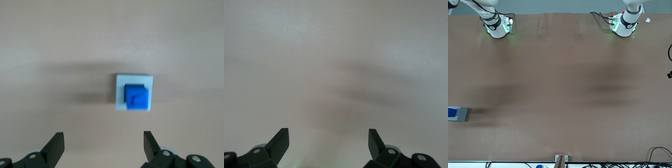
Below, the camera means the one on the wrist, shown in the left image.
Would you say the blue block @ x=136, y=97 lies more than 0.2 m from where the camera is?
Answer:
Yes.
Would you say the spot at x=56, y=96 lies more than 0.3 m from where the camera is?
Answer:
Yes.
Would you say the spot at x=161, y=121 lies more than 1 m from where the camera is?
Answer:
No.
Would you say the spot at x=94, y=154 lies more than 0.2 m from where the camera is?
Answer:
Yes.
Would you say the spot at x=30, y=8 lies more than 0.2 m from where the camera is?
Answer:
Yes.
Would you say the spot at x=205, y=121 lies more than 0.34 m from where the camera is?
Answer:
Yes.
